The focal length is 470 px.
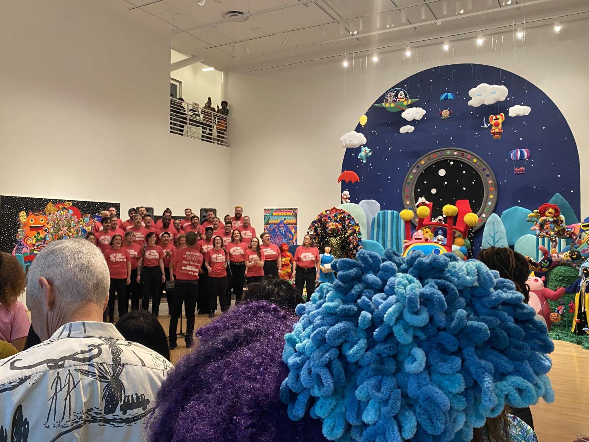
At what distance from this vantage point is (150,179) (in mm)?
9761

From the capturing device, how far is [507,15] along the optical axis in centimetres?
904

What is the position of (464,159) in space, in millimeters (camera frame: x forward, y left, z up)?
(9301, -3382, 1220)

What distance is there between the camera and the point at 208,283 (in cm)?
685

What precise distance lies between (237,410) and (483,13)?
32.5 feet

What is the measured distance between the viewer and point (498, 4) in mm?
8763

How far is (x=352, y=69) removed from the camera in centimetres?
1074

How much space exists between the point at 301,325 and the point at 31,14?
895 centimetres

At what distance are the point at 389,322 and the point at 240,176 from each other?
11.6m

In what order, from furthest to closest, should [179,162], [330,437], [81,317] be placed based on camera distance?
1. [179,162]
2. [81,317]
3. [330,437]

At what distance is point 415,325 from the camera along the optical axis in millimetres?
488

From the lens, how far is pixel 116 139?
9081 mm

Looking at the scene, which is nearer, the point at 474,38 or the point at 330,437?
the point at 330,437

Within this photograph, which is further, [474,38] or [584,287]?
[474,38]

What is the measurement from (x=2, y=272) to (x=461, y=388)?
5.32 ft

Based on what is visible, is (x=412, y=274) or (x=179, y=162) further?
(x=179, y=162)

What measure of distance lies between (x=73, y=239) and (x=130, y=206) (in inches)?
336

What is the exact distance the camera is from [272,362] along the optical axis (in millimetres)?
560

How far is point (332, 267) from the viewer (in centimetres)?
56

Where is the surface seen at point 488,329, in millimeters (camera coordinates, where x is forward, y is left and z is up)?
(489, -203, -114)

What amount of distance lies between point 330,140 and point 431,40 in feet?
9.83

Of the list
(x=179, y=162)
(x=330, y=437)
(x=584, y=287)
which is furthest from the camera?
(x=179, y=162)

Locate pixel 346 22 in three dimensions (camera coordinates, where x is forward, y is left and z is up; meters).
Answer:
(9.60, -1.08, 4.09)
